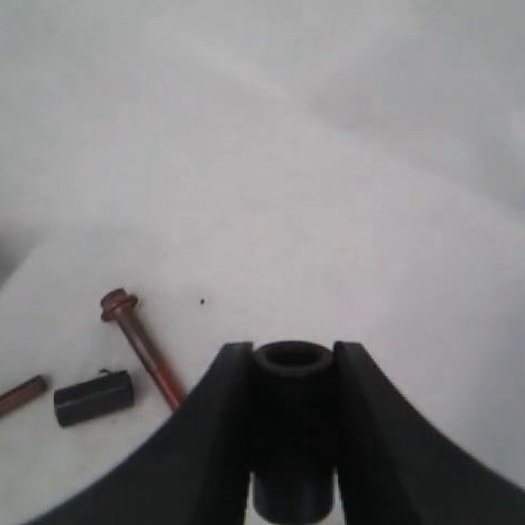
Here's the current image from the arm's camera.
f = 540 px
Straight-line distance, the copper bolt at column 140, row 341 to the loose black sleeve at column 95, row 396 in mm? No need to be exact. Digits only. 32
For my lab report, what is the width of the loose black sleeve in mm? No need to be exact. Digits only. 17
